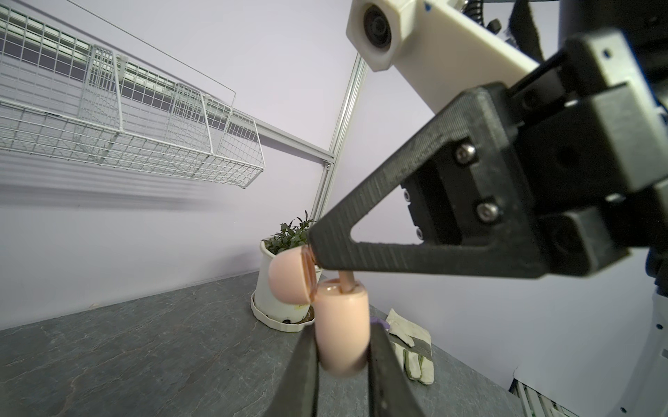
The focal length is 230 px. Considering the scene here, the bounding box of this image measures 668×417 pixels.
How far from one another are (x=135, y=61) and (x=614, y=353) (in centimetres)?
109.8

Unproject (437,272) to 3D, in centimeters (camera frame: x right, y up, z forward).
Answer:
(3.0, -1.9, 7.0)

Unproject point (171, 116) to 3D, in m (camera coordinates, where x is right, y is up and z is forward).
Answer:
(-0.306, 0.153, 0.431)

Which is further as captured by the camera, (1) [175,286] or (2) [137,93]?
(1) [175,286]

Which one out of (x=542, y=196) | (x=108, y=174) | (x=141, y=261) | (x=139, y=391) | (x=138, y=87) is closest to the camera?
(x=542, y=196)

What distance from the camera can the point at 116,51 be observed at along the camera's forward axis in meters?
0.34

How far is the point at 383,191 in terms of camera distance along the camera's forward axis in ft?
0.25

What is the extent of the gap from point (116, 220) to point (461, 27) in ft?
1.89

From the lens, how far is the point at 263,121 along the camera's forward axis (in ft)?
1.97

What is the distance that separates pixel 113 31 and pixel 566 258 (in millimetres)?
530

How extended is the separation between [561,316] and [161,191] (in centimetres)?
96.5

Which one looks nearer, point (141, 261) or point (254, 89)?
point (141, 261)

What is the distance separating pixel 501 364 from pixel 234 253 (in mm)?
787

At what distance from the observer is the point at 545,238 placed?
0.07 meters

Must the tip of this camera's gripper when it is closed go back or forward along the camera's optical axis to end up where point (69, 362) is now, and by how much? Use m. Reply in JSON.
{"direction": "forward", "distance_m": 0.219}

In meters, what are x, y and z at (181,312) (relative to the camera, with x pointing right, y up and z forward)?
(-0.306, -0.198, 0.460)

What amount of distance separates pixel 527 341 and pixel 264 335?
2.170 feet

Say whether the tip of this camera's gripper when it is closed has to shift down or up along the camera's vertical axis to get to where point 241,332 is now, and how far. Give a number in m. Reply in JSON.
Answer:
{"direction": "down", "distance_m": 0.184}

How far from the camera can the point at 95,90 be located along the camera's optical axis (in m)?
0.34

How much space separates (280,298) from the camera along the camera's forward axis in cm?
8.6

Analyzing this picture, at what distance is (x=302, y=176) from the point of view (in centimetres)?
81.7

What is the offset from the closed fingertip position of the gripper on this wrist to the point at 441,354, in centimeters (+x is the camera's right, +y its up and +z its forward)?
(26.9, -31.1, 51.1)

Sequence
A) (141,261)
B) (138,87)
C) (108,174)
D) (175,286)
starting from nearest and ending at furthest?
(138,87) → (108,174) → (141,261) → (175,286)

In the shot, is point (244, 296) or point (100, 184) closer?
point (100, 184)

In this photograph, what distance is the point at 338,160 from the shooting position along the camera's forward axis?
90.5 cm

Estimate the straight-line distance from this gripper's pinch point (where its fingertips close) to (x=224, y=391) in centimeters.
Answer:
36.3

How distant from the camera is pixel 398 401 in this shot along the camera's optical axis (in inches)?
2.41
